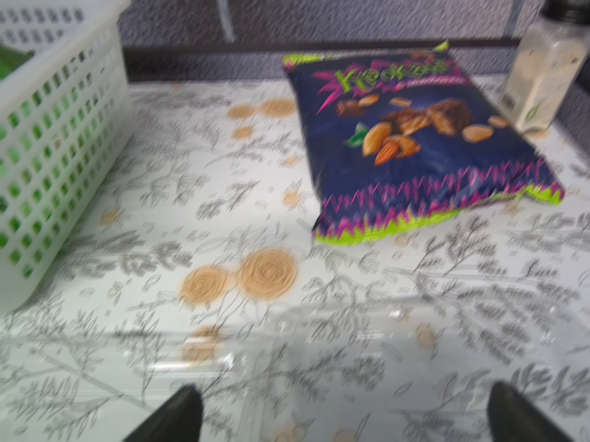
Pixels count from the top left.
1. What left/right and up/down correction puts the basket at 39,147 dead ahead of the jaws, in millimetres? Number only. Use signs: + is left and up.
(179, 45)
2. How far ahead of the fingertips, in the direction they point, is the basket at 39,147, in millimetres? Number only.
117
